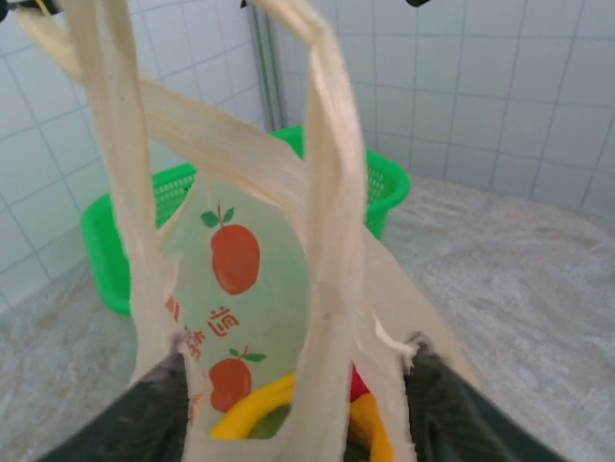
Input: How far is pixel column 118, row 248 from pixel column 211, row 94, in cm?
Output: 35.8
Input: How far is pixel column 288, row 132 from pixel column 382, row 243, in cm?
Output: 22.9
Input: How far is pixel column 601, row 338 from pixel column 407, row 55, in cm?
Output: 48.7
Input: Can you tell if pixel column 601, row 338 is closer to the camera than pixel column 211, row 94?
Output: Yes.
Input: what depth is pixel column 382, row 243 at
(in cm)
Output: 57.0
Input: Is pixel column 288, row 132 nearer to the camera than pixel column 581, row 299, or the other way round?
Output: pixel column 581, row 299
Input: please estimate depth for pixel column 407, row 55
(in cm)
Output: 68.3
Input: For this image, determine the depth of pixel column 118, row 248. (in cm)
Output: 53.0
